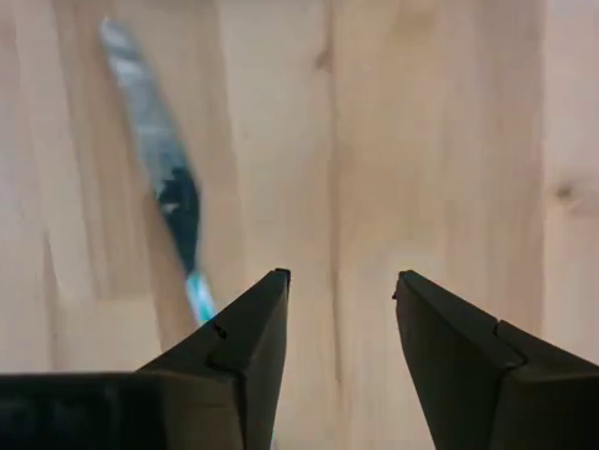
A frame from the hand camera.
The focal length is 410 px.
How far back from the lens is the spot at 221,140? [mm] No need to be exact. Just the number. 179
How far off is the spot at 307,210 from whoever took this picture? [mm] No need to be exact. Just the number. 182
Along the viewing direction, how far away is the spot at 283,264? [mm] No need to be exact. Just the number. 186
